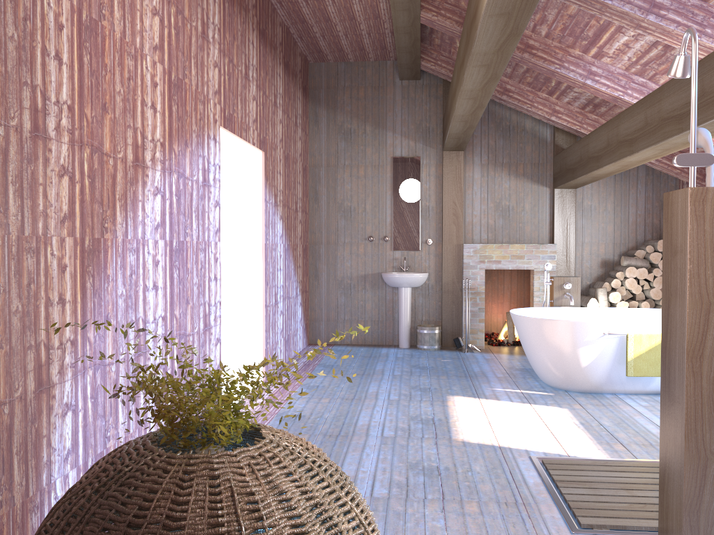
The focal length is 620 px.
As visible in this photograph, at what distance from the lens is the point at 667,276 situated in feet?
8.40

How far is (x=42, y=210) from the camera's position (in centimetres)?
244

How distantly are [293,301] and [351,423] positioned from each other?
9.39 feet

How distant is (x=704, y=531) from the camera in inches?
94.1

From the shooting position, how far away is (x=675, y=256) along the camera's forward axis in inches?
97.8

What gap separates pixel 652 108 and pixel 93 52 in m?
3.73

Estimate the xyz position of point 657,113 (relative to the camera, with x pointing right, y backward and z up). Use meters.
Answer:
(2.13, -4.38, 1.09)

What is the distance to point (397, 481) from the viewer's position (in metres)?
3.30

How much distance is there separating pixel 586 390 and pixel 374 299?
327cm

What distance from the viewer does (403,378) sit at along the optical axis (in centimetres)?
590

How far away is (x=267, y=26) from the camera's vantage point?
5.88 metres

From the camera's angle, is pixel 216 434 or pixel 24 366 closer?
pixel 216 434

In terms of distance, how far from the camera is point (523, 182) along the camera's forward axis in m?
7.75

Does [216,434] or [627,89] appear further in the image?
[627,89]

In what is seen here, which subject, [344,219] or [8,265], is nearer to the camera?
[8,265]

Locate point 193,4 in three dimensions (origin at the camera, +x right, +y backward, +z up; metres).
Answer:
(-1.06, -4.01, 1.71)

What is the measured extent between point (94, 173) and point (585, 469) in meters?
2.99

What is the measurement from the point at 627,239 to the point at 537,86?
7.49 ft

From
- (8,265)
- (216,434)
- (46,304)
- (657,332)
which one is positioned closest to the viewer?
(216,434)

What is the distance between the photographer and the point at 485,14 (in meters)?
3.22

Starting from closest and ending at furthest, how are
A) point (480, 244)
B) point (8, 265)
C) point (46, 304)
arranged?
point (8, 265) < point (46, 304) < point (480, 244)

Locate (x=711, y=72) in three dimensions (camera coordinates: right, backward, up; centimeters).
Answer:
(205, -358, 113)

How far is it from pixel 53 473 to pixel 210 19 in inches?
125
